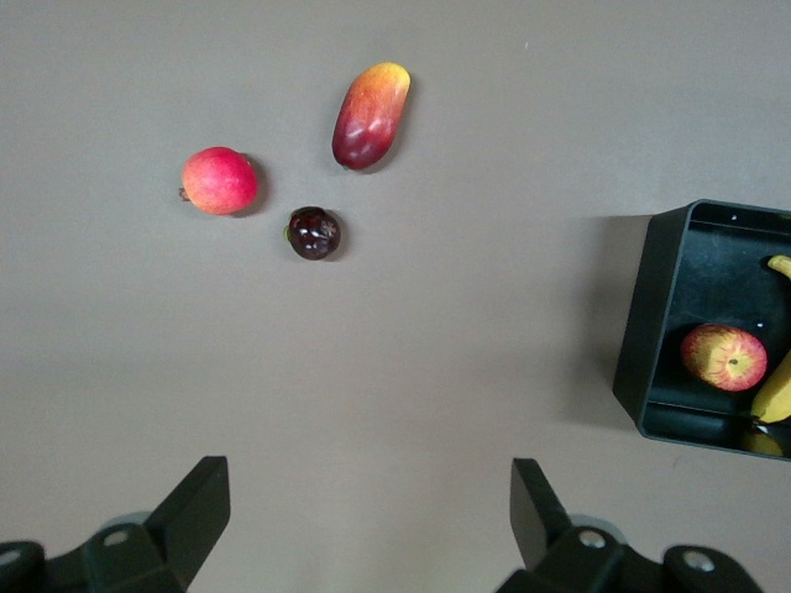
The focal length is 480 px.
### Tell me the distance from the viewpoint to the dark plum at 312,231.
The range from the camera to the dark plum at 312,231 is 20.9 in.

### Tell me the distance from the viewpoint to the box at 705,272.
The range from the camera to the box at 705,272 is 21.7 in.

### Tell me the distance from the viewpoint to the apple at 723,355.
The range from the camera to the apple at 723,355 is 19.6 in.

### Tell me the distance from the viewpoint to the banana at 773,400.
The range from the camera to the banana at 773,400 is 20.6 in.

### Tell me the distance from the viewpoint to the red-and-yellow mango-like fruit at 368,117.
The range from the camera to the red-and-yellow mango-like fruit at 368,117 is 19.7 in.

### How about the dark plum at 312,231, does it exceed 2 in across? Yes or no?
yes

